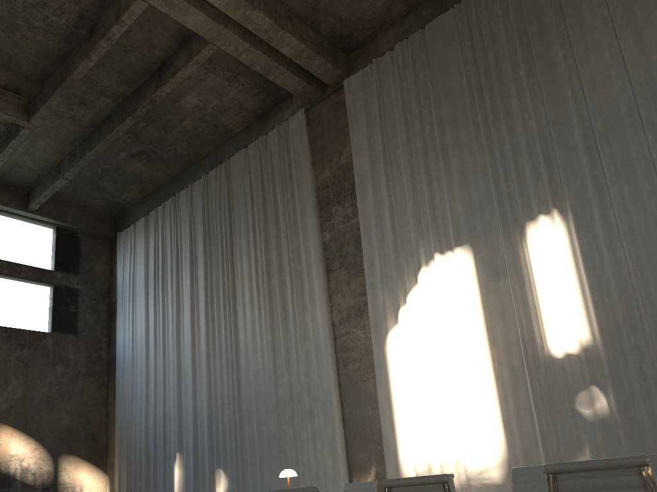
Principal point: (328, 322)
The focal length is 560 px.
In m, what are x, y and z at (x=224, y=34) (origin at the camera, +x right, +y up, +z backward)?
(-1.84, 5.08, -9.96)

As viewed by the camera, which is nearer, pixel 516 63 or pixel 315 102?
pixel 516 63

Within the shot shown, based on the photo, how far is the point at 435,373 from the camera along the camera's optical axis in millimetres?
8770

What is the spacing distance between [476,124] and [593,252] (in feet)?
9.63

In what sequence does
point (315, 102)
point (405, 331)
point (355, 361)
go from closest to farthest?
point (405, 331)
point (355, 361)
point (315, 102)

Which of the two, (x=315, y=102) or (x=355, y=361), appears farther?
(x=315, y=102)

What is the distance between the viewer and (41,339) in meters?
14.9

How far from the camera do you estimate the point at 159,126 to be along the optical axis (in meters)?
13.1

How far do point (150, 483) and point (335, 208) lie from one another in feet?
26.2

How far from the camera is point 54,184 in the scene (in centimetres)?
1404

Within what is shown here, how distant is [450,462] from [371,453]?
5.25 feet

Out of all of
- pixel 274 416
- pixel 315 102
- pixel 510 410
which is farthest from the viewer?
pixel 315 102

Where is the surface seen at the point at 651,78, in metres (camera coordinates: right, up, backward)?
(4.22, 3.19, -7.36)

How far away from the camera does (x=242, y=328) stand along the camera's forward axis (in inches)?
477

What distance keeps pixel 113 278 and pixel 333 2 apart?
33.5 feet

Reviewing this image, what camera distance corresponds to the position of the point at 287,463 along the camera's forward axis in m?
10.6

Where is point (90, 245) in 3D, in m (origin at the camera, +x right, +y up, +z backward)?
(-7.01, 2.26, -16.63)

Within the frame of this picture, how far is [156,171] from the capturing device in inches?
585

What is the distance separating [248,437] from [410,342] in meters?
4.19

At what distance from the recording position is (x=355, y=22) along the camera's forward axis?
10.6m

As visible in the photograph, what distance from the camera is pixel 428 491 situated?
9.40 ft

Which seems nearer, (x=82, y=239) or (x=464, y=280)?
(x=464, y=280)

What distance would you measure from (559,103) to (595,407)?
172 inches
